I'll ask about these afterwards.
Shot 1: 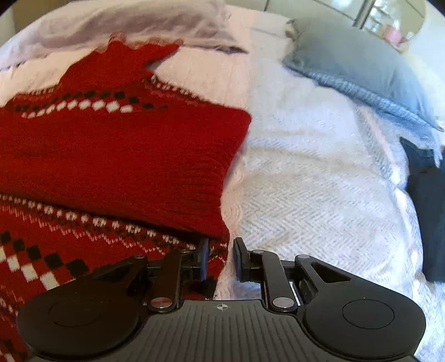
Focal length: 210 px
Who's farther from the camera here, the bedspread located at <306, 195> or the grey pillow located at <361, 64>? Ranking the bedspread located at <306, 195> and the grey pillow located at <361, 64> by depth, the farther comes out as the grey pillow.
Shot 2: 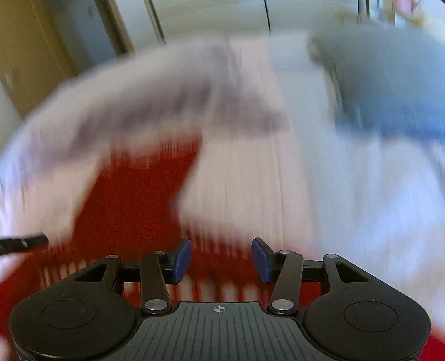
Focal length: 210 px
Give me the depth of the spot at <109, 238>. The spot at <109, 238> appears at a camera distance of 9.6 inches.
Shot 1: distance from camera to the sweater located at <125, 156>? The camera sees the sweater located at <125, 156> at a depth of 7.0 inches.
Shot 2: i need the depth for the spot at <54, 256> The spot at <54, 256> sits 9.7 inches from the camera.
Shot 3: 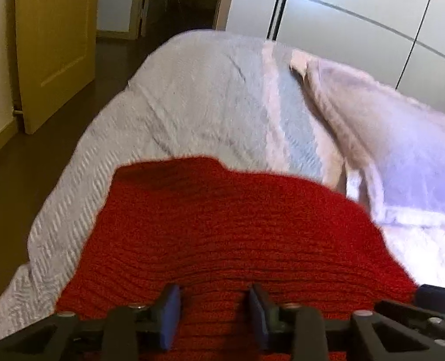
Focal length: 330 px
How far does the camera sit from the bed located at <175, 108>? From the lens, the bed located at <175, 108> is about 21.0 inches away.
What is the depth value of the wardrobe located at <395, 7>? From where the picture was taken, the wardrobe located at <395, 7> is about 63.7 inches away.
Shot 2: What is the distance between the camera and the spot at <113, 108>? The spot at <113, 108> sits 14.6 inches from the camera.
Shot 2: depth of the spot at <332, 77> The range from the camera to the spot at <332, 77> is 13.7 inches.
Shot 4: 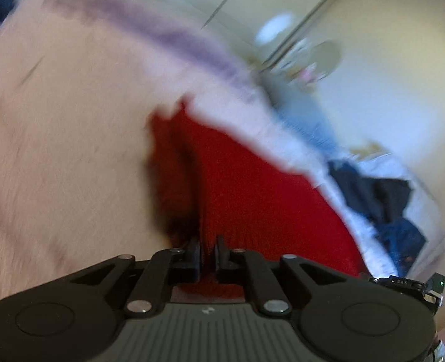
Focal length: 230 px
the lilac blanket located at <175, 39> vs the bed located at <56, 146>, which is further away Comparing how far the lilac blanket located at <175, 39> and the bed located at <56, 146> are from the camera, the farther is the lilac blanket.
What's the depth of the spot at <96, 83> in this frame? The spot at <96, 83> is at a depth of 10.6 inches.
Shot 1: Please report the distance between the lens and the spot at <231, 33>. Relative to the camera, the spot at <231, 33> sits at a depth of 15.2 inches.
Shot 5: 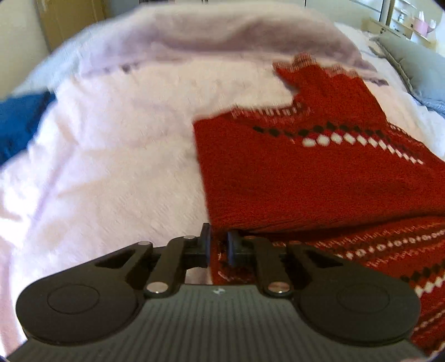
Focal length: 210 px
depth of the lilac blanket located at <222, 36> The distance between the lens and the lilac blanket located at <222, 36> is 14.6 inches.
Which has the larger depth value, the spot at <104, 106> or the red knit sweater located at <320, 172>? Of the spot at <104, 106> and the red knit sweater located at <320, 172>, the one farther from the camera is the spot at <104, 106>.
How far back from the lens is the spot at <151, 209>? The spot at <151, 209> has a depth from the camera of 7.5 inches.
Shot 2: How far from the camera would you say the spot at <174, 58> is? The spot at <174, 58> sits 15.9 inches from the camera.
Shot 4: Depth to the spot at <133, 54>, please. Along the camera's viewing axis, the spot at <133, 54> is 16.9 inches out.
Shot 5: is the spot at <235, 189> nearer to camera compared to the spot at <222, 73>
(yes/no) Yes
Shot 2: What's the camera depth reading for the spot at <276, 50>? The spot at <276, 50> sits 23.0 inches from the camera.
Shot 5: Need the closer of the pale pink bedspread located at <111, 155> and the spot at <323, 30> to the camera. Between the spot at <323, 30> and the pale pink bedspread located at <111, 155>, the nearer to the camera turns out to be the pale pink bedspread located at <111, 155>.
